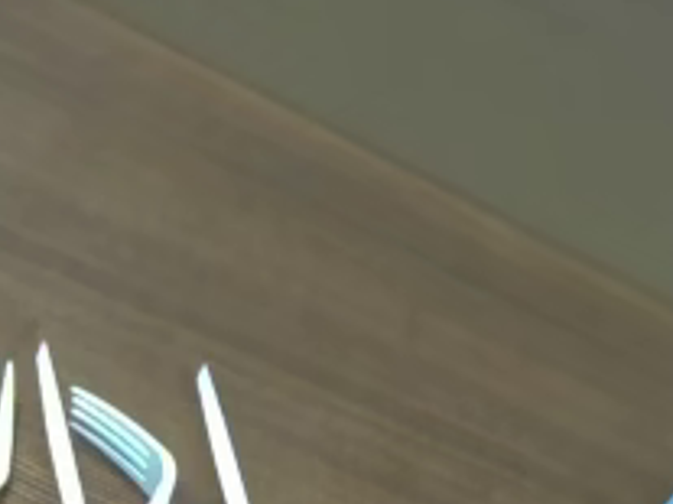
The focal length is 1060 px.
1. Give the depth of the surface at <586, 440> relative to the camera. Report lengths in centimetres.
47.8
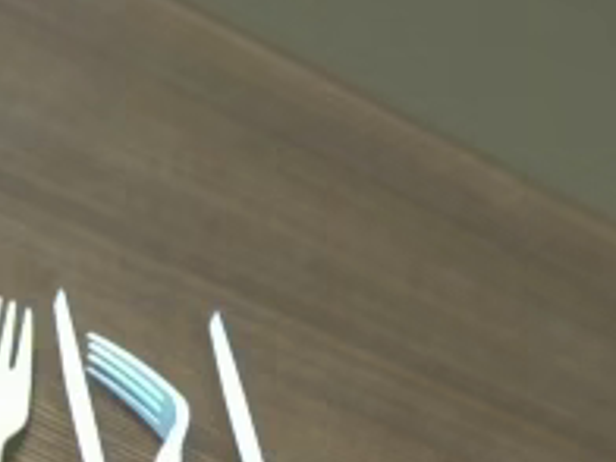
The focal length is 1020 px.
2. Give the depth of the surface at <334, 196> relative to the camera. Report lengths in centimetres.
51.2
